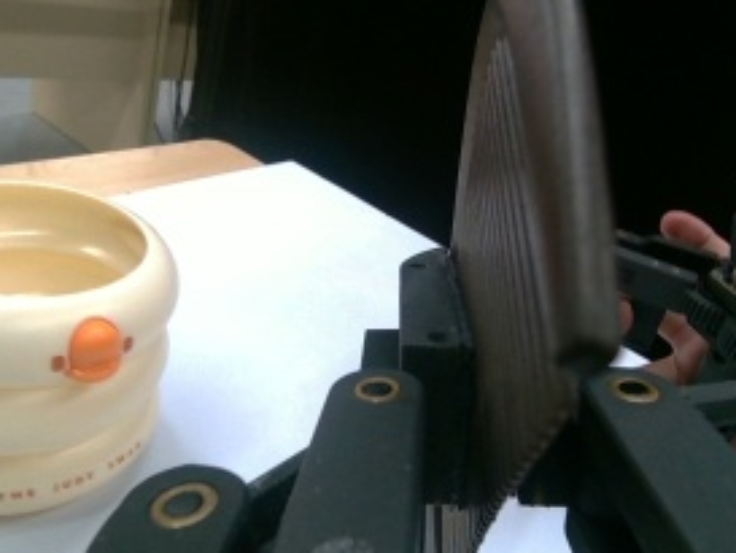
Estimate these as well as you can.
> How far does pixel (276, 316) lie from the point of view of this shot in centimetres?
38.9 centimeters
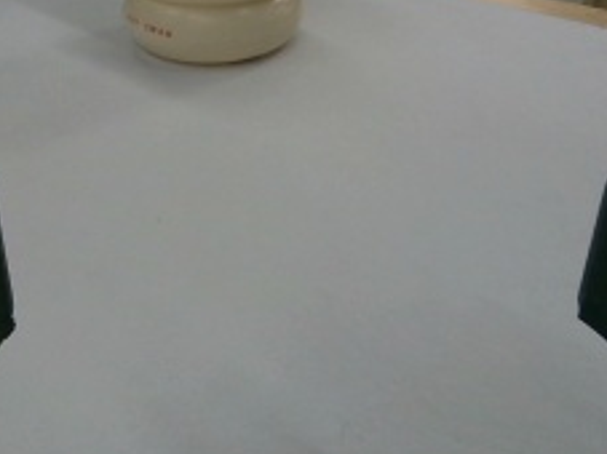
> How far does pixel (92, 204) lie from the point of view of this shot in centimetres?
21.5 centimeters
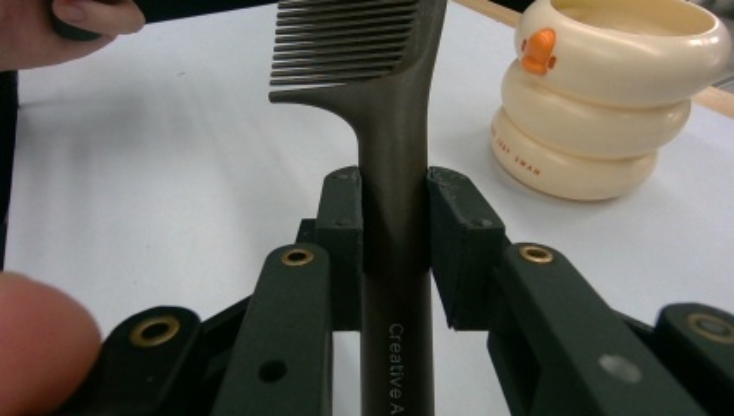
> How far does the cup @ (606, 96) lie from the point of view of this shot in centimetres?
18.4 centimeters
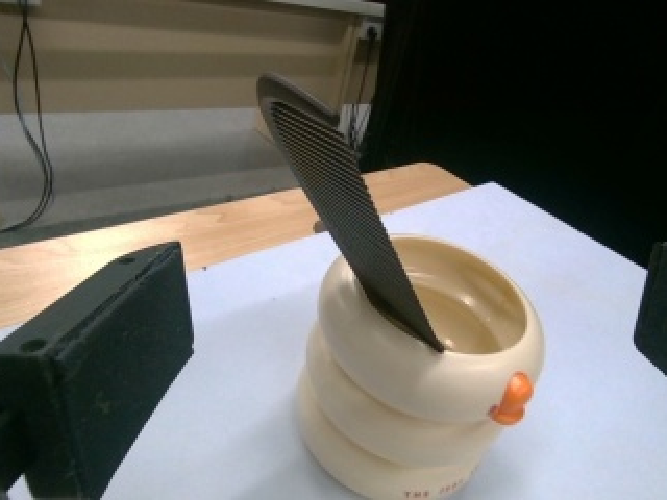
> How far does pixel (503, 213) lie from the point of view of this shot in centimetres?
50.2 centimeters
